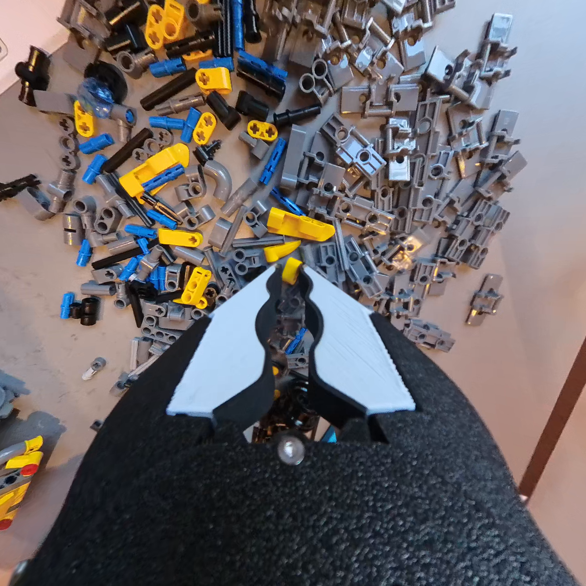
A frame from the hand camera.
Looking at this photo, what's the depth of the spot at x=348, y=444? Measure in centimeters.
about 5 cm
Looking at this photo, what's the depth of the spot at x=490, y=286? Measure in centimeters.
about 17 cm
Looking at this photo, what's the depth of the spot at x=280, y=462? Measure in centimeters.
about 5 cm
